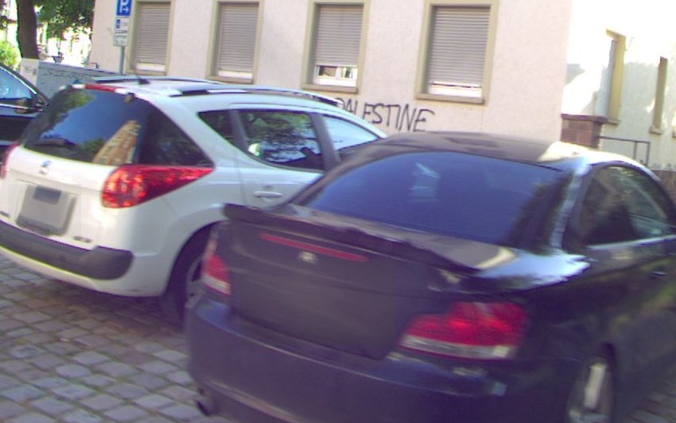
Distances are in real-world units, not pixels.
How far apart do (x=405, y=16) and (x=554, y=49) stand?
3.00m

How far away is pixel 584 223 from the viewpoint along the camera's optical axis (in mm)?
3341

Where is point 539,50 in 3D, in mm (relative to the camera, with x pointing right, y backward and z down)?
(3298, -12284, -2537)

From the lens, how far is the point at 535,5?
40.3 feet

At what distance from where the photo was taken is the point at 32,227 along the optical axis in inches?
203

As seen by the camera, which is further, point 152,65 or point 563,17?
point 152,65

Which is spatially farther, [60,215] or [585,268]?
[60,215]

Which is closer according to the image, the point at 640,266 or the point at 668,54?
the point at 640,266

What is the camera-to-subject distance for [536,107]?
1236cm

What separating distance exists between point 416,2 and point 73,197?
395 inches

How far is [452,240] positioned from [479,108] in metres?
10.3

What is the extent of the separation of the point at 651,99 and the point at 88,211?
1371cm

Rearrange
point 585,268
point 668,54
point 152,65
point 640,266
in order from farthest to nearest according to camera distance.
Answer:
point 152,65, point 668,54, point 640,266, point 585,268

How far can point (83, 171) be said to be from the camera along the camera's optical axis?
4.86 m

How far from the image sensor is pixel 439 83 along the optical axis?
44.9 feet

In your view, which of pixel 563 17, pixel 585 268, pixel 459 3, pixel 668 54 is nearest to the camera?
pixel 585 268

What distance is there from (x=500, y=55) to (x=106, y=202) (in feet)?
30.4

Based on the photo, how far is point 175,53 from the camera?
17.8 meters

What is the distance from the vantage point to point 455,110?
13.3 metres

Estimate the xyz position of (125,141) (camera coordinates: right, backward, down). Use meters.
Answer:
(-1.24, -4.86, -0.41)

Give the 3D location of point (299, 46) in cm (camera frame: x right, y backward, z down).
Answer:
(-74, -1550, -314)

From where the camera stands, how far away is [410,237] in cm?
308

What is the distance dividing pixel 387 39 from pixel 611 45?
4.18 meters
